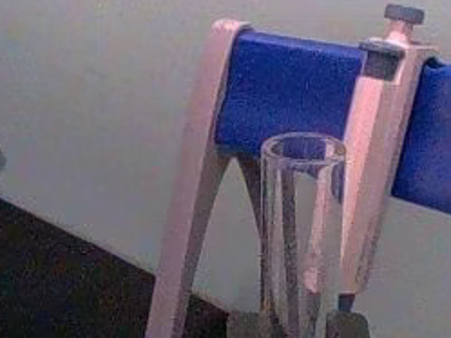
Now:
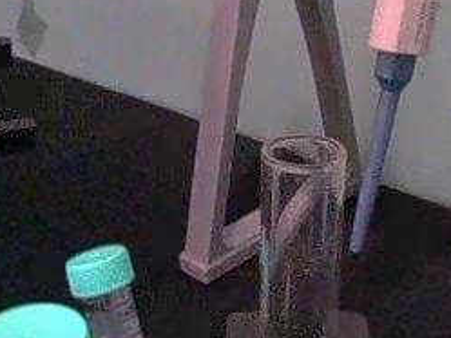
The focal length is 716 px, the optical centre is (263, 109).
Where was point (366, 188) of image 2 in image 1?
out of view
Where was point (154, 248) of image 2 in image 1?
out of view
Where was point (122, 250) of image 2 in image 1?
out of view
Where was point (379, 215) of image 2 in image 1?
out of view
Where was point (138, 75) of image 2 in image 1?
[94, 219]
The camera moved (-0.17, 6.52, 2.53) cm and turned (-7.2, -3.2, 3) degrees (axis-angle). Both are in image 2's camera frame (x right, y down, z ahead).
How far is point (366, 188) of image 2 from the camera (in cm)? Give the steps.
In image 1: out of view, so can't triangulate
Estimated depth ~ 33.6 cm
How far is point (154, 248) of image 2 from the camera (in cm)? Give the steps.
In image 1: out of view, so can't triangulate
Estimated depth ~ 47.8 cm
